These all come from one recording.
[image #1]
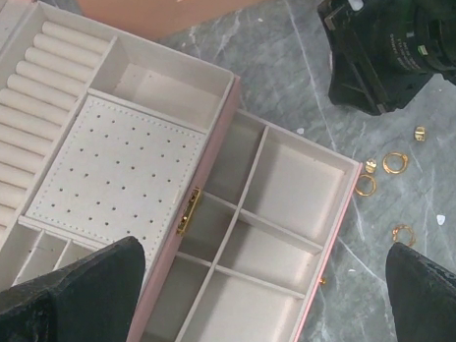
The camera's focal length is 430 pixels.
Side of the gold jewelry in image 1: right.
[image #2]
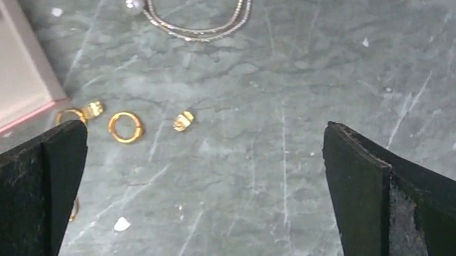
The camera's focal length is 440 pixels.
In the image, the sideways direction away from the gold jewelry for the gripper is right.
